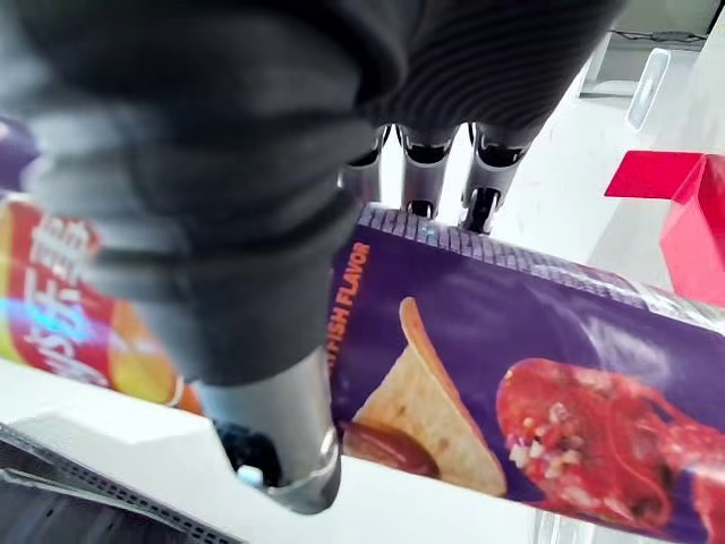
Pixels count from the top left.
The surface at (x=559, y=320) has a depth from the camera of 9.5cm.
Comparing the surface at (x=23, y=196) and the surface at (x=694, y=176), the more distant object is the surface at (x=694, y=176).
Between the surface at (x=377, y=314) and the surface at (x=404, y=120), the nearer to the camera turns out to be the surface at (x=404, y=120).
The actual distance between the surface at (x=23, y=196) and the chips can at (x=545, y=373) is close to 14.2cm.
